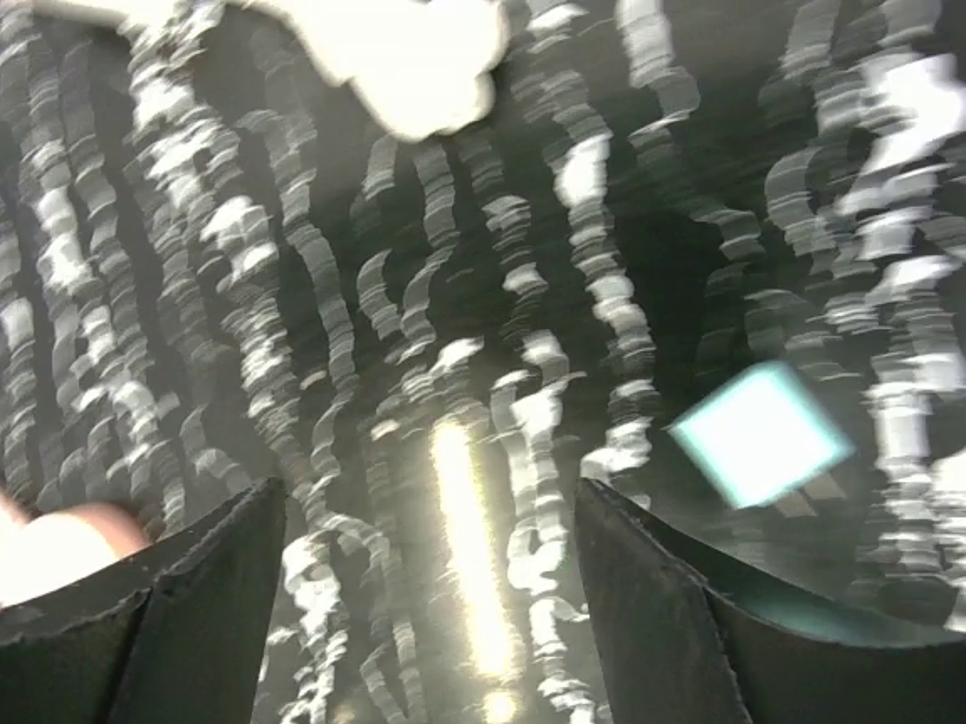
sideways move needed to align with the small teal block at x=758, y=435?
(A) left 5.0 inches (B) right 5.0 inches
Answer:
(B) right 5.0 inches
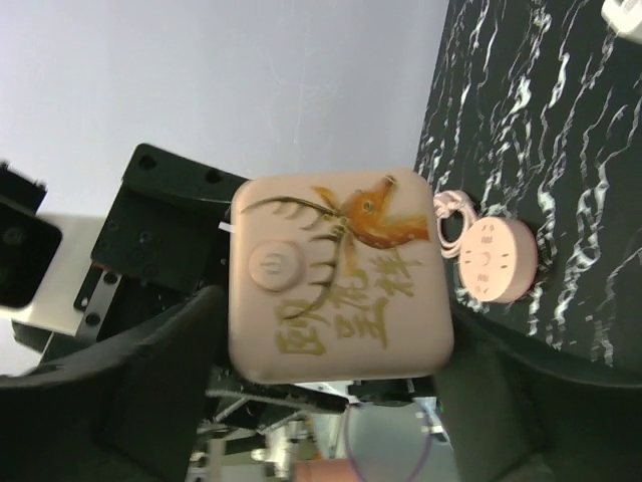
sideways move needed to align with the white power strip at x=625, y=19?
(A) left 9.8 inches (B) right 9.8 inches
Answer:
(B) right 9.8 inches
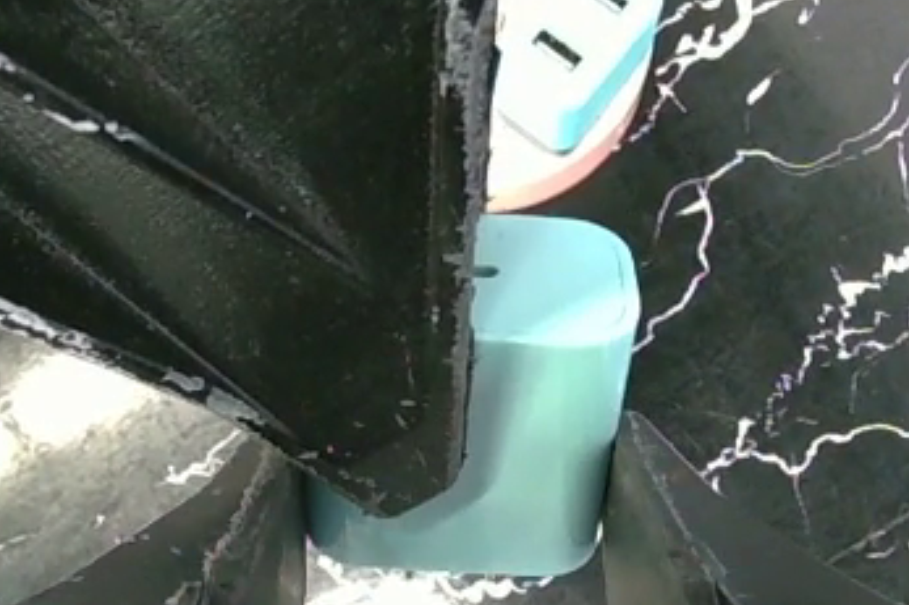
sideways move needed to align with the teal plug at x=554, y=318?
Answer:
Right 0.4 inches
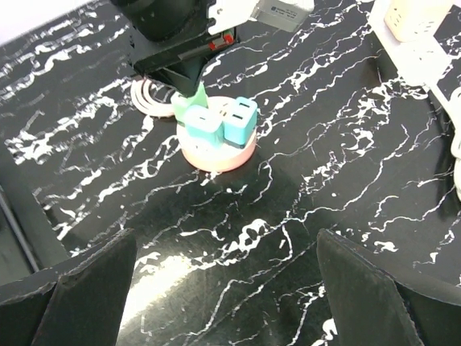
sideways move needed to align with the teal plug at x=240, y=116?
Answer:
Right 0.6 inches
